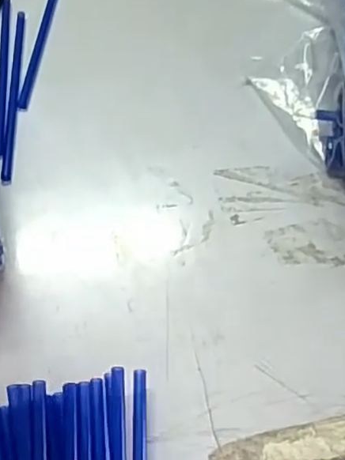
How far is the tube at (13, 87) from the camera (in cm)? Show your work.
Edges: (22, 12), (5, 184)
Real size: about 16.2 cm
Size in the image = sqrt((22 - 5)^2 + (184 - 12)^2) = 173 px
Focal length: about 560 px
Distance from the camera = focal length * real size / size in the image = 560 * 16.2 / 173 = 52.4 cm
